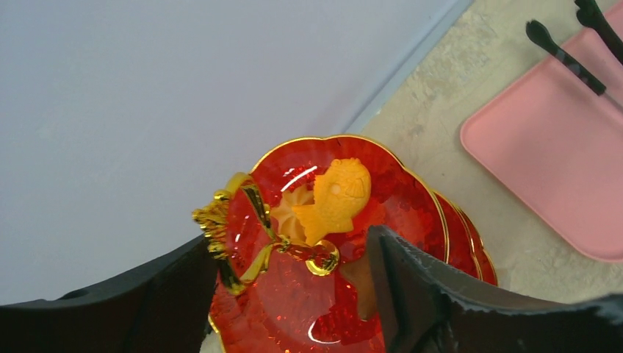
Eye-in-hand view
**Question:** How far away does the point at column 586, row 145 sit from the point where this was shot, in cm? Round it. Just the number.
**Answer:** 36

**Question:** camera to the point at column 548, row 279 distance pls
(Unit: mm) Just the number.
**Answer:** 331

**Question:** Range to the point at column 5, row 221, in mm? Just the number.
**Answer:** 288

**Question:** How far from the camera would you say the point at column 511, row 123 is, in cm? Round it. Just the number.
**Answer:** 40

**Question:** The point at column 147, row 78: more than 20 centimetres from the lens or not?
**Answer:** yep

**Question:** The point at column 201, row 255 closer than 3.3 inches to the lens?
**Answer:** nope

